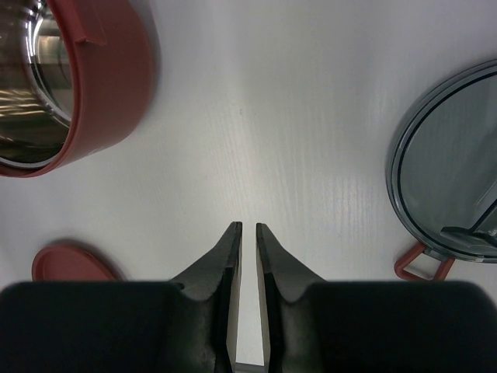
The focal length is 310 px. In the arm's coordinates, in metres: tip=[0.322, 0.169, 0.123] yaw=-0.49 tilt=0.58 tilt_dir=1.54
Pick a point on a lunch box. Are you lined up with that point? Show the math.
Lunch box: pixel (109, 85)
Where the gripper would land: (287, 167)
Error right in the picture ≈ -0.102 m
Error up in the picture ≈ 0.067 m
Picture right, in the arm's axes = (cos(yaw), sin(yaw)) = (cos(-0.49), sin(-0.49)) = (0.882, -0.471)
Picture up, in the arm's axes = (-sin(yaw), cos(yaw)) = (0.471, 0.882)
Move = error right × picture right + error up × picture up = -0.102 × (0.882, -0.471) + 0.067 × (0.471, 0.882) = (-0.058, 0.107) m
Goal = tip + move = (0.322, 0.169) + (-0.058, 0.107) = (0.264, 0.276) m
Length of the move = √((-0.058)² + 0.107²) = 0.122 m
Lined up (within 0.02 m)? 0.122 ≥ 0.02, so no
